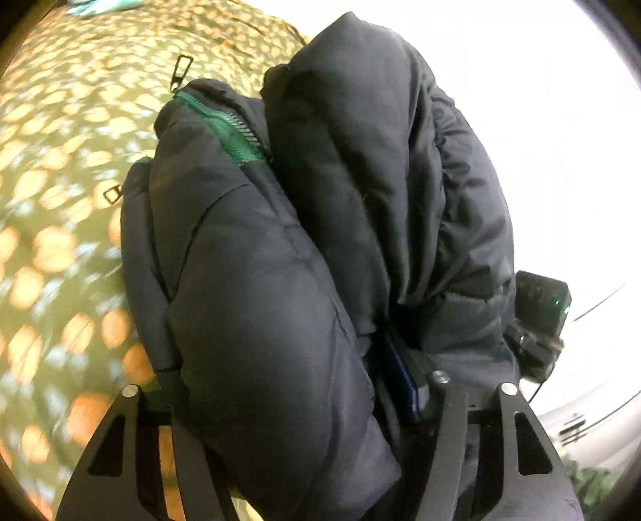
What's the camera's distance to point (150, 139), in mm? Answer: Estimated at 211 mm.
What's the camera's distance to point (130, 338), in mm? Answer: Estimated at 137 mm.
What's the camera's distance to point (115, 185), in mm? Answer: Estimated at 163 mm.
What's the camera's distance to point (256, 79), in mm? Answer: Estimated at 551 mm.
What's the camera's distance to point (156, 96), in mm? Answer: Estimated at 242 mm.
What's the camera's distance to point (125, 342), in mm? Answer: Estimated at 133 mm.
